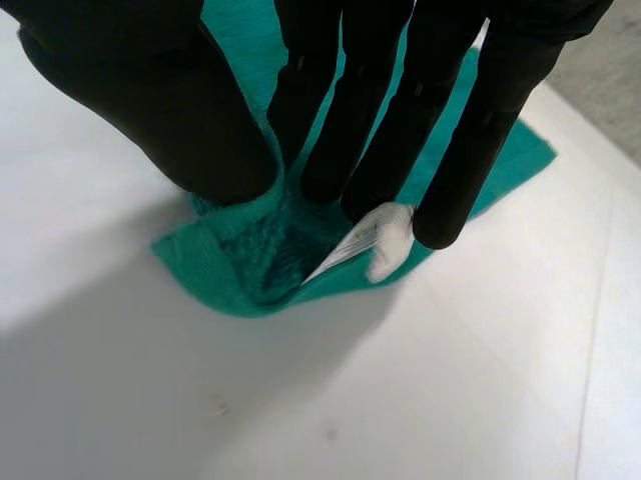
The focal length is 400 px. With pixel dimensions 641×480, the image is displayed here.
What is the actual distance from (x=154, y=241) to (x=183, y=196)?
0.02m

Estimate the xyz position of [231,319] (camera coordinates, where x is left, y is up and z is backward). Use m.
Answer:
(0.027, -0.027, -0.126)

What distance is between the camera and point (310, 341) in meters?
0.14

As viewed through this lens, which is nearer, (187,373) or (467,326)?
(187,373)

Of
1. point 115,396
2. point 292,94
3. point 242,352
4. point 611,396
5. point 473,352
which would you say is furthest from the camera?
point 611,396

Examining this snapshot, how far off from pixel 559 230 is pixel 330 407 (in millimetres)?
240

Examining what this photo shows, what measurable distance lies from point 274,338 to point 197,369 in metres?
0.03

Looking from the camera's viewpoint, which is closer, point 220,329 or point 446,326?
point 220,329

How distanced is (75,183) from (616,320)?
303 mm

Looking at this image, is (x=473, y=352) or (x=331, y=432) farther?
(x=473, y=352)

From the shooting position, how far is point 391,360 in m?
0.15

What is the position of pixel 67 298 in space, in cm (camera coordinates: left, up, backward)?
(6.9, -1.7, -10.8)

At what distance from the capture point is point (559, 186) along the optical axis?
33.4 cm

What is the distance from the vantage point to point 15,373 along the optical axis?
94mm

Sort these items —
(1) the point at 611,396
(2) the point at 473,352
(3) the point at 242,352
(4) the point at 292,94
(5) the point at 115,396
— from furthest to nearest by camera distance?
1. (1) the point at 611,396
2. (2) the point at 473,352
3. (4) the point at 292,94
4. (3) the point at 242,352
5. (5) the point at 115,396

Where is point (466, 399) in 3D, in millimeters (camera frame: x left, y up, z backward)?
(-58, -63, -152)

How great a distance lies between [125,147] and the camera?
5.77 inches

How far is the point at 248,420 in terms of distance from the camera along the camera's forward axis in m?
0.11

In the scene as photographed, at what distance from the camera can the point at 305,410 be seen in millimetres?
120

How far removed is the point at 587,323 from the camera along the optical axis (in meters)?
0.23

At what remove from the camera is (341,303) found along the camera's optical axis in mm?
150

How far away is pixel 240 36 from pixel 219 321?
16.3 cm
